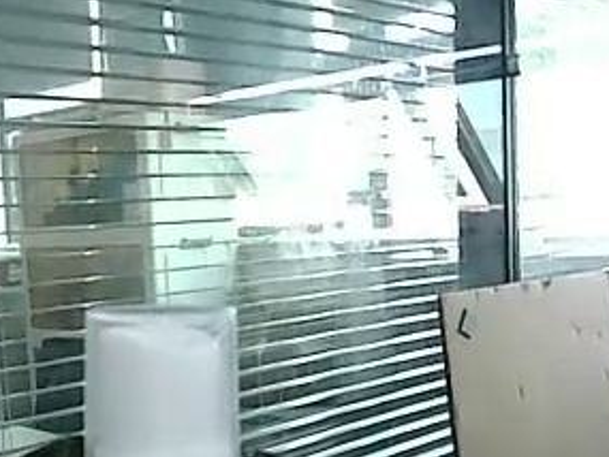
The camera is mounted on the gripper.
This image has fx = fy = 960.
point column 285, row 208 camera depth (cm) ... 114
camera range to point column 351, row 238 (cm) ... 124
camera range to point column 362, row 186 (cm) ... 126
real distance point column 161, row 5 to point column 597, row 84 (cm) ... 106
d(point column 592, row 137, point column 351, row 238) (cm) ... 75
